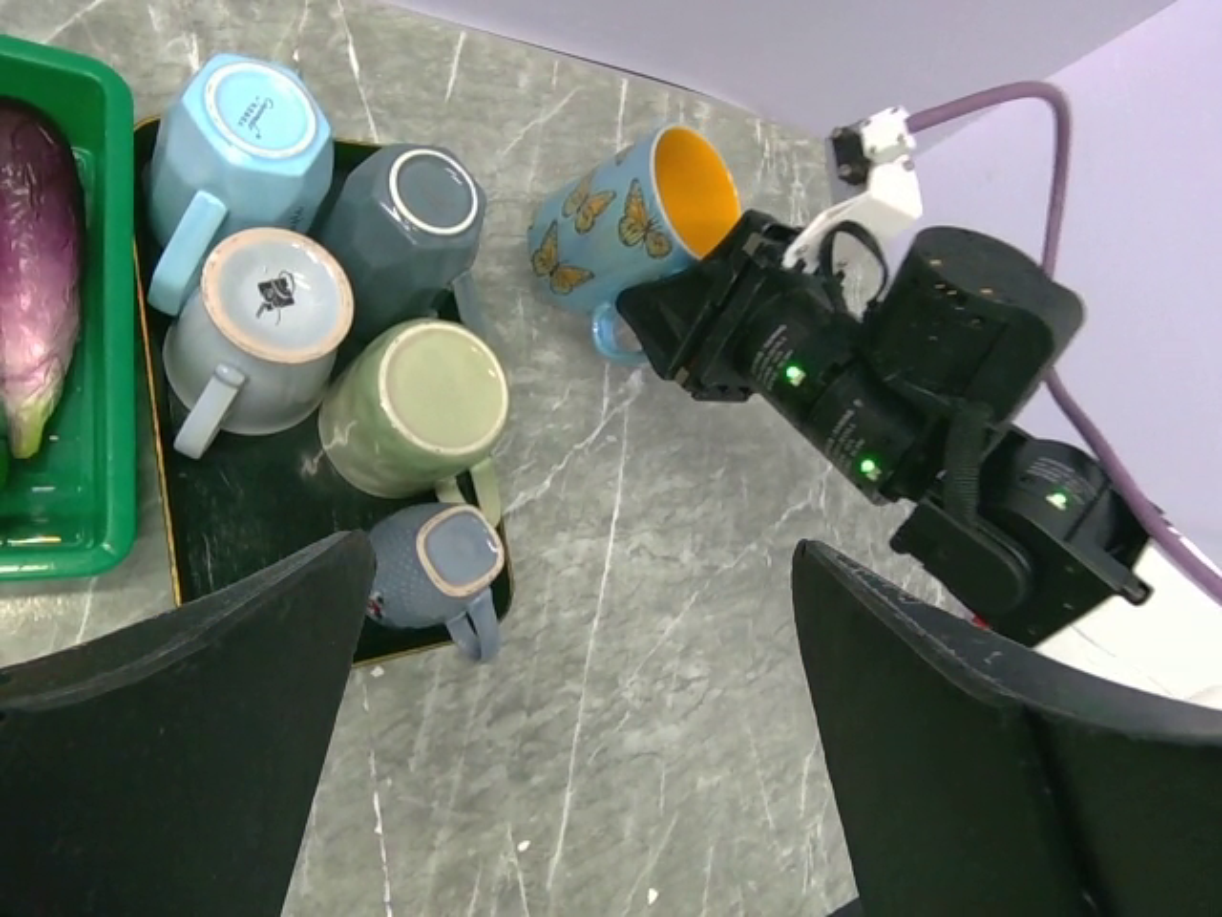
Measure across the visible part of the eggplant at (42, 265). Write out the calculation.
Physical span ≈ 15.7 cm
Endpoints: (42, 117), (42, 446)
Apparent span = 446 − 117 = 329 px
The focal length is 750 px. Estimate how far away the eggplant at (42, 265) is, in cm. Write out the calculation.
Distance from the camera = focal length × physical span ÷ apparent span = 750 × 15.7 ÷ 329 = 35.8 cm
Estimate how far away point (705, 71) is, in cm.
66.9
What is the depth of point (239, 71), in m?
0.34
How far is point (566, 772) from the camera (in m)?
0.48
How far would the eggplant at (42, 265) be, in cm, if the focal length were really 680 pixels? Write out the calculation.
Distance from the camera = focal length × physical span ÷ apparent span = 680 × 15.7 ÷ 329 = 32.4 cm
